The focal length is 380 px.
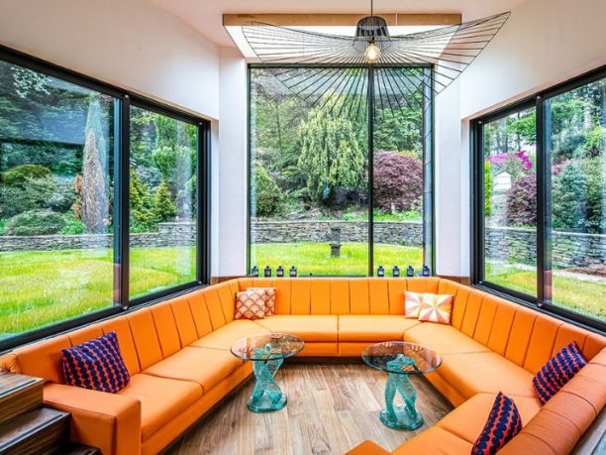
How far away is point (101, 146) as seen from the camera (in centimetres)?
330

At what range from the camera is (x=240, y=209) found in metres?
4.46

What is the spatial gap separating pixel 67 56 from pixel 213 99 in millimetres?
1633

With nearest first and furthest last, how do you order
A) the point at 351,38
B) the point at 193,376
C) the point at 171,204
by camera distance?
the point at 351,38
the point at 193,376
the point at 171,204

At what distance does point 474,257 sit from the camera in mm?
4131

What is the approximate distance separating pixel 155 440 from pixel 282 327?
1574 millimetres

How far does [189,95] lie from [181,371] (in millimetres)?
2621

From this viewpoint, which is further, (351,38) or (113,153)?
(113,153)

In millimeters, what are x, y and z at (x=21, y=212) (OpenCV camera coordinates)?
(-1917, -119, 2782)

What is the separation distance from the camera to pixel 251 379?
3.57m

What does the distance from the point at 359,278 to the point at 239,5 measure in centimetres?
300

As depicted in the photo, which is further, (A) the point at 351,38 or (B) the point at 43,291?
(B) the point at 43,291

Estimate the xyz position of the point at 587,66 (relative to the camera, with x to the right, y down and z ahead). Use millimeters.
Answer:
(2061, -1161, 2491)

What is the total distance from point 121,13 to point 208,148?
1.63 metres

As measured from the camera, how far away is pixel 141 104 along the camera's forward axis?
11.9ft

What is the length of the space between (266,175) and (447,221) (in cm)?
218

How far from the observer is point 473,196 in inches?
162

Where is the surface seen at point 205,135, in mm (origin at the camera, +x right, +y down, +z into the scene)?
(-1110, -1092, 4460)

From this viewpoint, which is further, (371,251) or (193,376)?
(371,251)

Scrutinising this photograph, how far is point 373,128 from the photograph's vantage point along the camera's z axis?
14.5 ft

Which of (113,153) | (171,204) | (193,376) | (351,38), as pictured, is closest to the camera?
(351,38)

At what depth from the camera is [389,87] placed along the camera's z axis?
446cm

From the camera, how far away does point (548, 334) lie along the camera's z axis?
8.36 ft
